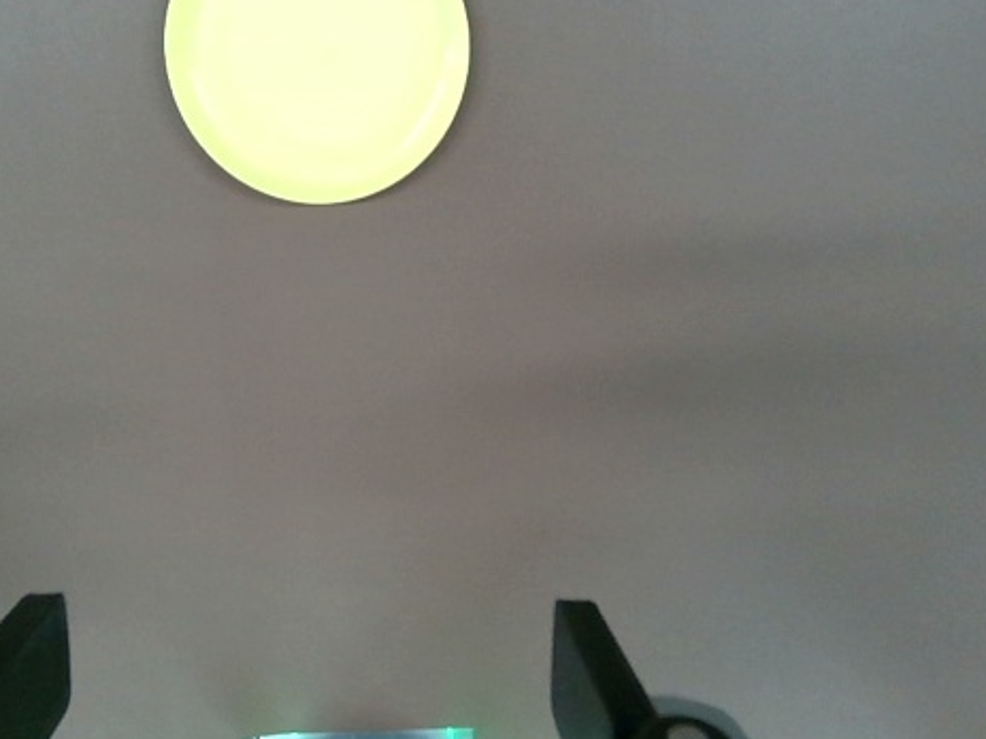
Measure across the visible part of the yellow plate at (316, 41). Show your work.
Actual span ≈ 18.5 cm
Opposite edges: (165, 45), (469, 45)
Apparent span = 469 − 165 = 304 px
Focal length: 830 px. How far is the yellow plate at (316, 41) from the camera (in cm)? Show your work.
Distance from the camera = focal length × actual span / apparent span = 830 × 18.5 / 304 = 50.5 cm
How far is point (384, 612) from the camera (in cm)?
64.0
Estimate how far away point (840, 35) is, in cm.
51.5
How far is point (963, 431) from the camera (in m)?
0.60
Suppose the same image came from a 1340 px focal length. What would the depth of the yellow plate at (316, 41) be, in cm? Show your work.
Distance from the camera = focal length × actual span / apparent span = 1340 × 18.5 / 304 = 81.5 cm
